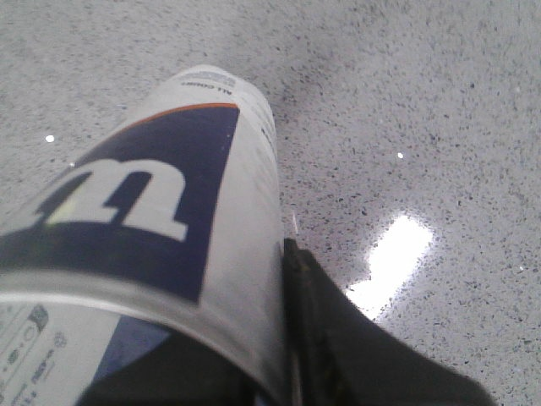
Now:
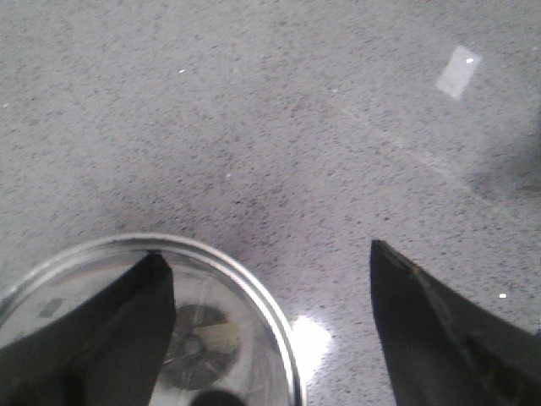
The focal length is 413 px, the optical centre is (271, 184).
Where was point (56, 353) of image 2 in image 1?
on the gripper
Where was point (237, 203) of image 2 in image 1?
[354, 8]
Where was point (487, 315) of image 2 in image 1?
on the gripper
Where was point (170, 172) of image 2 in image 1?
out of view
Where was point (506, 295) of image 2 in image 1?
out of view
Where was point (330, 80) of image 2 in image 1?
out of view
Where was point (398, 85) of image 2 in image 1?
out of view
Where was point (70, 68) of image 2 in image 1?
out of view
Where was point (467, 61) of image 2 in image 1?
out of view
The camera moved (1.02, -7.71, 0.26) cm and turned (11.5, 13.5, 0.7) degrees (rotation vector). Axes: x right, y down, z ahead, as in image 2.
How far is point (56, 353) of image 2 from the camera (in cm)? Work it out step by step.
Same point in image 1: it moves with the camera, so can't triangulate
Depth by eye ≈ 6.8 cm
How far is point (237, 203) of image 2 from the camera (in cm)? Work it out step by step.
Same point in image 1: (354, 8)
Lens distortion: small
With the camera's turn undone = (354, 8) rotated by (-11.5, -13.5, -0.7) degrees = (252, 101)
Disparity in y = 101 − 203 = -102 px
Pixels from centre = 101 − 184 = -83 px
Depth = (focal length × move down − pixels from centre × move ahead) ÷ disparity = (413 × (-7.71) − (-83) × 0.26) ÷ (-102) = (-3184.23 − (-21.58)) ÷ (-102) = -3162.65 ÷ (-102) = 31.0 cm
